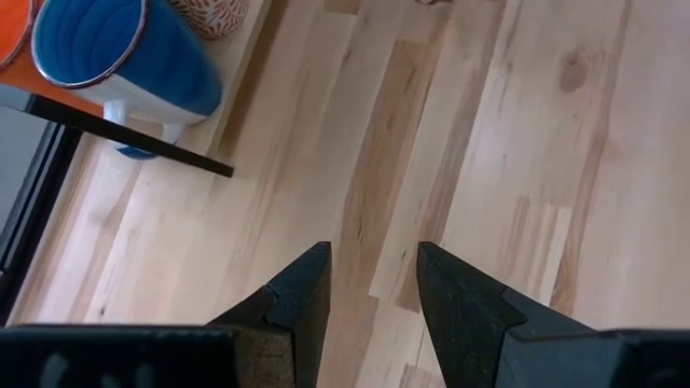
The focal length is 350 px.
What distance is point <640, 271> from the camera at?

I'd say 24.8 cm.

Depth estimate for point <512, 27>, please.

I'd say 30.1 cm.

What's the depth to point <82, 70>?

About 23.5 cm from the camera.

